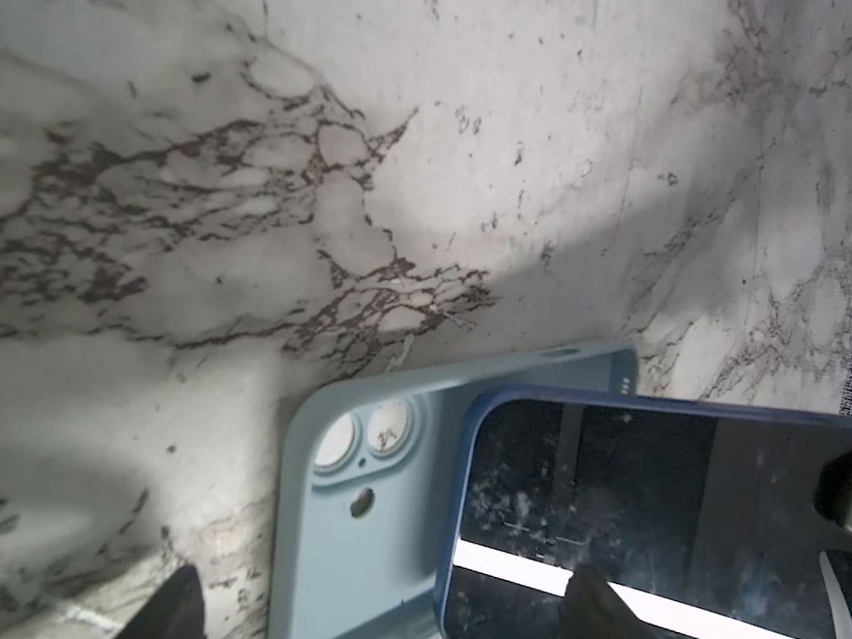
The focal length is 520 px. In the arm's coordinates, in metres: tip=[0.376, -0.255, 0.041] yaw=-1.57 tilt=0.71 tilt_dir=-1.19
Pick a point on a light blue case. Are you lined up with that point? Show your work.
Light blue case: pixel (361, 544)
Spot straight below the gripper: (290, 519)
Offset right in the image ≈ 0.022 m
Offset up in the image ≈ -0.018 m
Image right, in the arm's axes = (cos(yaw), sin(yaw)) = (cos(-1.57), sin(-1.57)) = (0.001, -1.000)
Image up, in the arm's axes = (-sin(yaw), cos(yaw)) = (1.000, 0.001)
Move = offset right · image right + offset up · image up = 0.022 · (0.001, -1.000) + (-0.018) · (1.000, 0.001) = (-0.018, -0.022) m
New position = tip + move = (0.376, -0.255) + (-0.018, -0.022) = (0.358, -0.277) m
Length of the move = √((-0.018)² + (-0.022)²) = 0.028 m
Lined up (within 0.02 m)? 0.028 ≥ 0.02, so no
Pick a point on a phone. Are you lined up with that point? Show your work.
Phone: pixel (666, 489)
Spot straight below the gripper: (290, 519)
Offset right in the image ≈ 0.096 m
Offset up in the image ≈ -0.011 m, after correcting for the viewing angle (in raw pixels, the point is above the landing spot)
Image right, in the arm's axes = (cos(yaw), sin(yaw)) = (cos(-1.57), sin(-1.57)) = (0.001, -1.000)
Image up, in the arm's axes = (-sin(yaw), cos(yaw)) = (1.000, 0.001)
Move = offset right · image right + offset up · image up = 0.096 · (0.001, -1.000) + (-0.011) · (1.000, 0.001) = (-0.011, -0.096) m
New position = tip + move = (0.376, -0.255) + (-0.011, -0.096) = (0.365, -0.351) m
Length of the move = √((-0.011)² + (-0.096)²) = 0.097 m
Lined up (within 0.02 m)? 0.097 ≥ 0.02, so no
